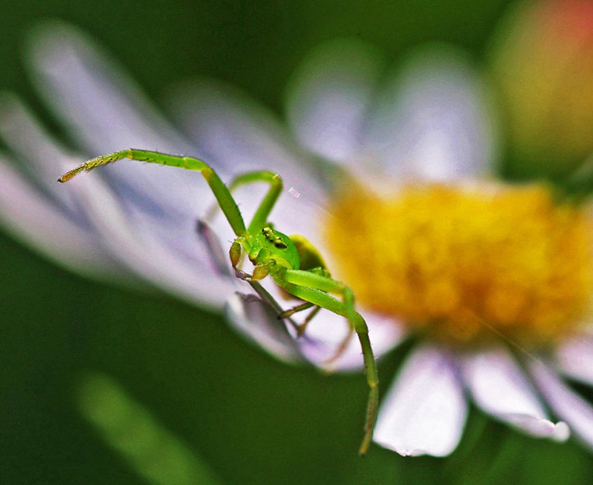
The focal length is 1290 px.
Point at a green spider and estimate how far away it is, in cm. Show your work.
Pixel: (273, 258)
Edge pixels: (131, 149), (378, 376)
Size in the image = √((378 - 131)² + (376 - 149)²) = 335 px
Real size ≈ 1.4 cm
Distance = focal length · real size / size in the image = 1290 · 1.4 / 335 = 5.4 cm
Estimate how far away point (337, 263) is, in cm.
7.1
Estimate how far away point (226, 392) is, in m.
0.072
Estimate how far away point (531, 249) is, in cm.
6.9
